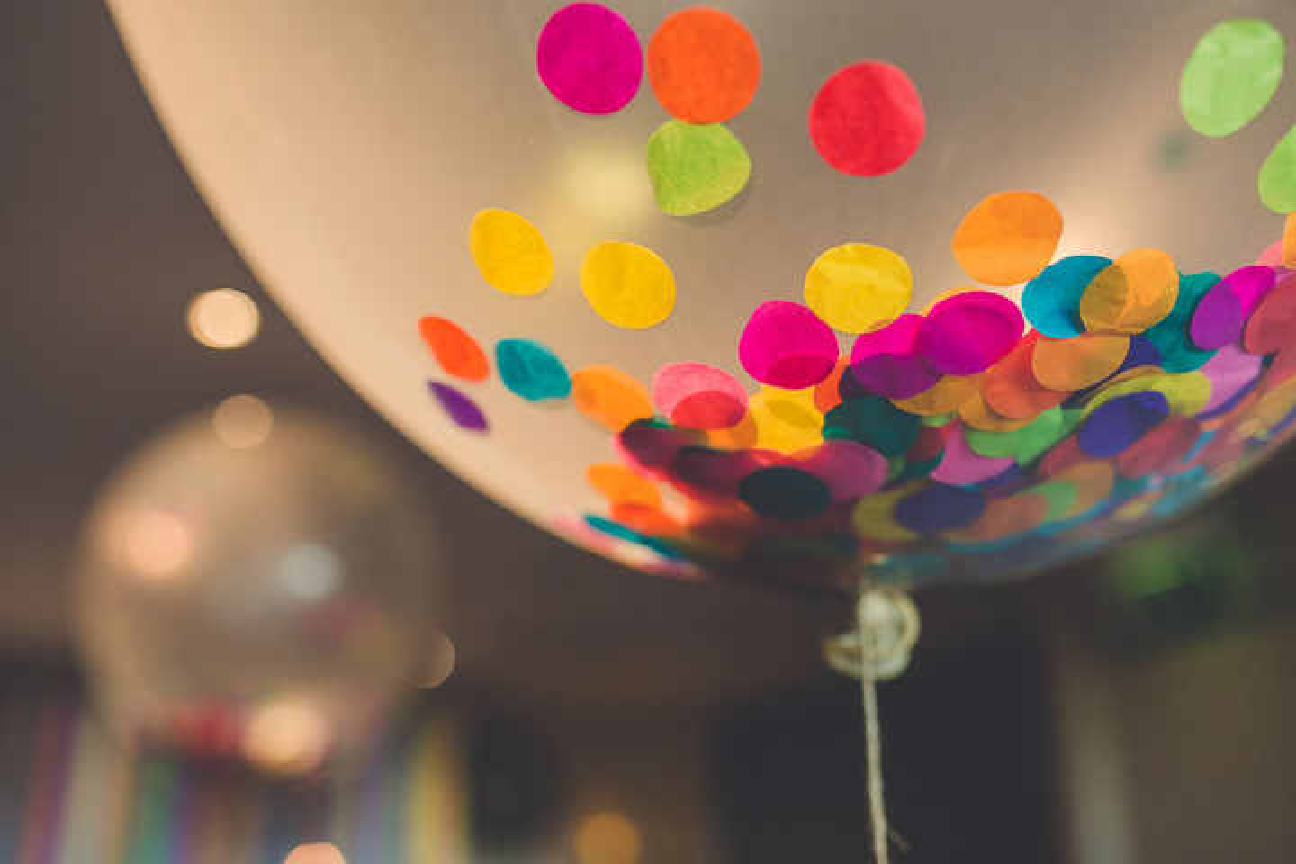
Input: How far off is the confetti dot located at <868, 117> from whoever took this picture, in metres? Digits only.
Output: 0.362
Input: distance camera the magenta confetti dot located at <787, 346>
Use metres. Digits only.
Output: 0.393
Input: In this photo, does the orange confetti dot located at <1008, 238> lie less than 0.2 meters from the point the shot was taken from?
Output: No.
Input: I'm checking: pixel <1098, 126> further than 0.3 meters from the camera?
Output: Yes.
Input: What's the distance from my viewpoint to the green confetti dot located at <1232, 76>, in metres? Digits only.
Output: 0.358
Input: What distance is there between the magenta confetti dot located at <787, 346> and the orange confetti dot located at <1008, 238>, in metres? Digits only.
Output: 0.055
